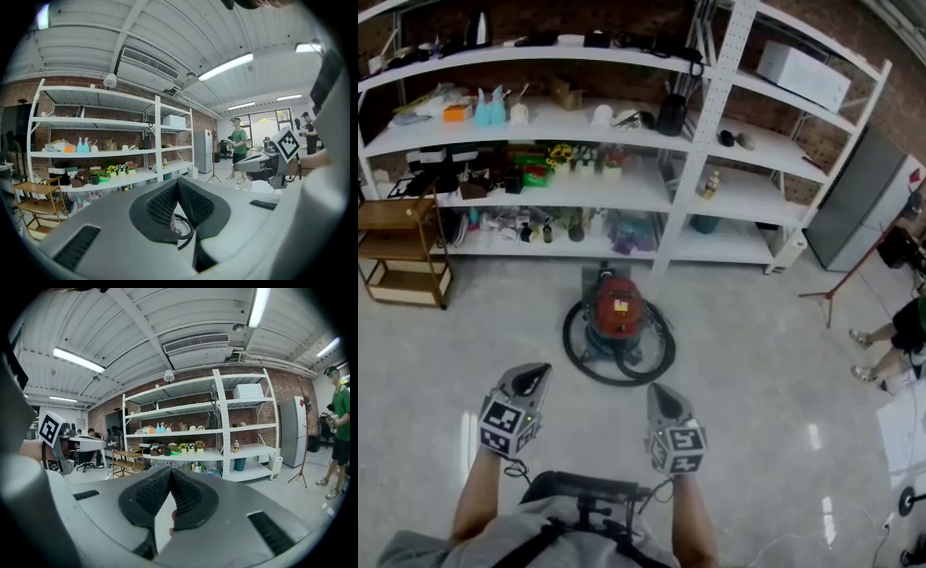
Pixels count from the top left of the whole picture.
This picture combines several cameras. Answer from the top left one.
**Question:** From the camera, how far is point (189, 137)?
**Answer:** 308.3 cm

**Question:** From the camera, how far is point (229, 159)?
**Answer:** 435.1 cm

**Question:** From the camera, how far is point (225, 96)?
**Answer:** 296.8 cm

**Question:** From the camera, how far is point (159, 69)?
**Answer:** 136.6 cm

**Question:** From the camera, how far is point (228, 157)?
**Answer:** 466.7 cm

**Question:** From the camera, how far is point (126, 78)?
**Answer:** 141.4 cm

